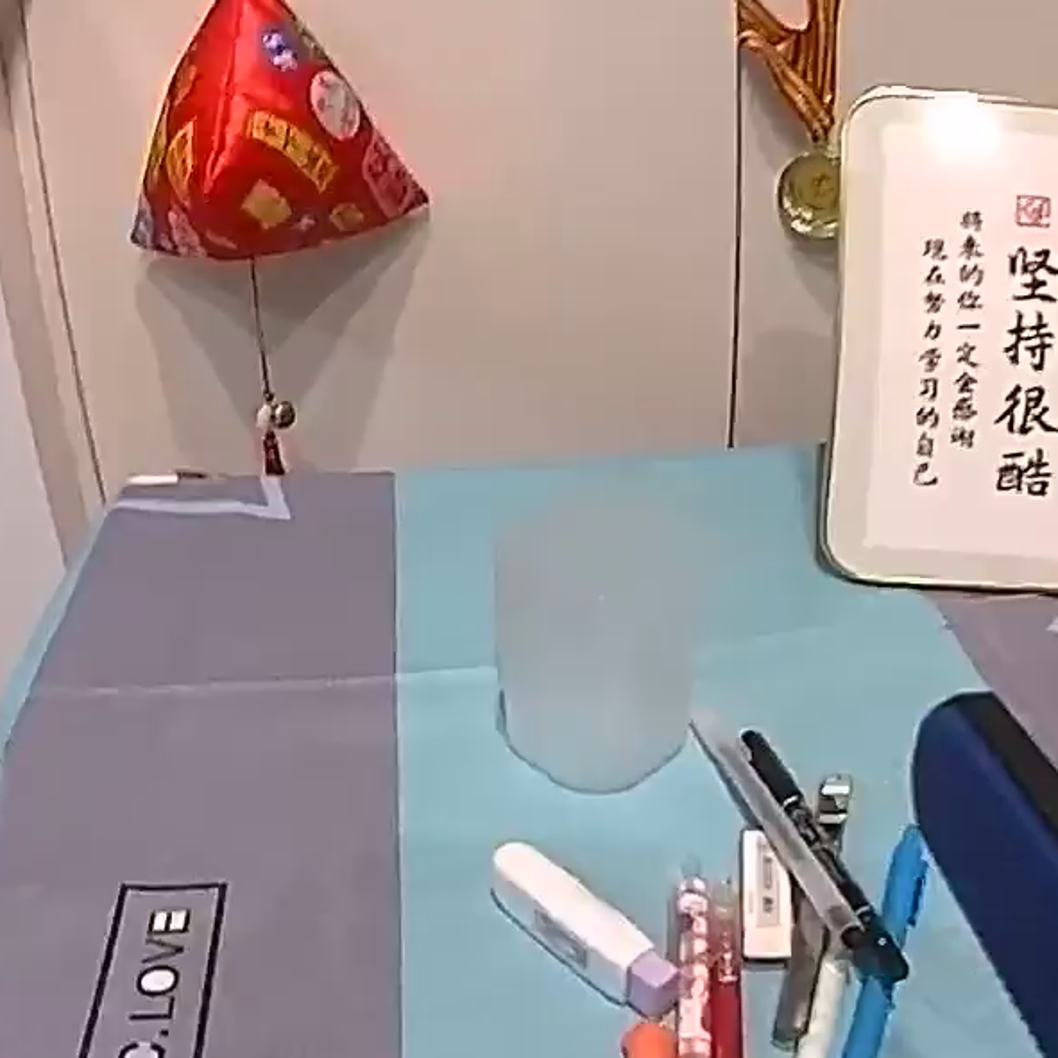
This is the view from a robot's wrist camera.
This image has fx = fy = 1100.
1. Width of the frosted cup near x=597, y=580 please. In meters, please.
0.071 meters
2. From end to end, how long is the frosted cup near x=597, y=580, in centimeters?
11.4 centimeters
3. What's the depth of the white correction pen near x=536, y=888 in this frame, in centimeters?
32.1 centimeters
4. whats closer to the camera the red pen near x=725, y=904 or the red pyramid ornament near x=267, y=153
The red pen
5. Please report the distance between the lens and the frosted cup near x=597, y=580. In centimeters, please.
36.8 centimeters
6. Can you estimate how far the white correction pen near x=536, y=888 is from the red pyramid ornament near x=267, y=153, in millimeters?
456 millimeters
